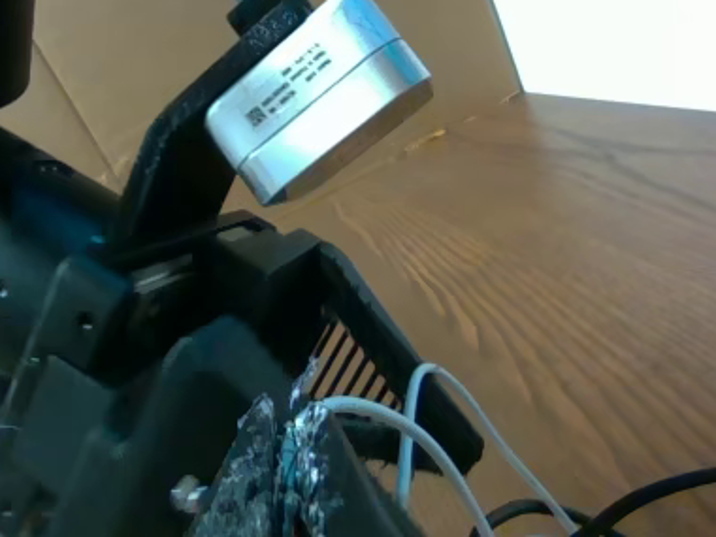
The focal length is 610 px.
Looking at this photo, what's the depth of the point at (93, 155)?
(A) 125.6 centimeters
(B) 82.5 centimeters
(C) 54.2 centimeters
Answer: B
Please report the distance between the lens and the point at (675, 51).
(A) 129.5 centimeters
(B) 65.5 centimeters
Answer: B
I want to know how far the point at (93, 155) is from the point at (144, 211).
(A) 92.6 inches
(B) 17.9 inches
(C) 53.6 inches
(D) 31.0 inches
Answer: D
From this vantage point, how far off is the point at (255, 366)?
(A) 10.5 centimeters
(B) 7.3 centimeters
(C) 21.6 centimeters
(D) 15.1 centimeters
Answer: A
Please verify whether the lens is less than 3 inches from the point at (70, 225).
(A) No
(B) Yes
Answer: A
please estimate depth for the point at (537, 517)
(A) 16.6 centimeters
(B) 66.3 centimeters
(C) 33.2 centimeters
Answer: C
